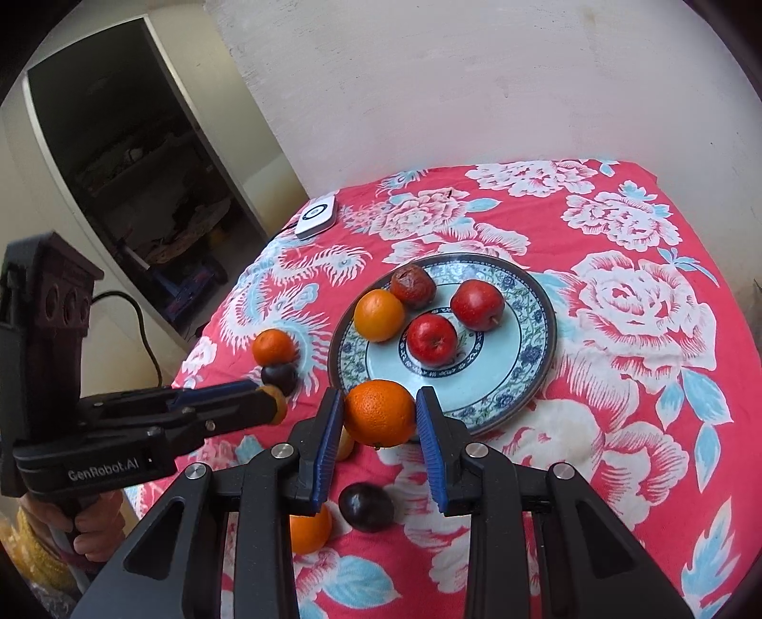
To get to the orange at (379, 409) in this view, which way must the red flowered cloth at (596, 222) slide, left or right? Left.
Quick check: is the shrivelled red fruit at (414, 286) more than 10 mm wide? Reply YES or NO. YES.
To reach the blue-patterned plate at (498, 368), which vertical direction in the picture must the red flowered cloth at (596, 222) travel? Down.
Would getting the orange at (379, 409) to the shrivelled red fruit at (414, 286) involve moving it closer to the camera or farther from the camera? Farther.
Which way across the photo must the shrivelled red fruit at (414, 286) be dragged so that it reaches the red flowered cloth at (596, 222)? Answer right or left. Right.
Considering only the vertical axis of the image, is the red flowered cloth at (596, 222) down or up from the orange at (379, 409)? Up.
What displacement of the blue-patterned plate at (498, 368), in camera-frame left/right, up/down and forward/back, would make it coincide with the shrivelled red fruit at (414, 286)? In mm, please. 46 mm to the left, 50 mm up, 37 mm forward.
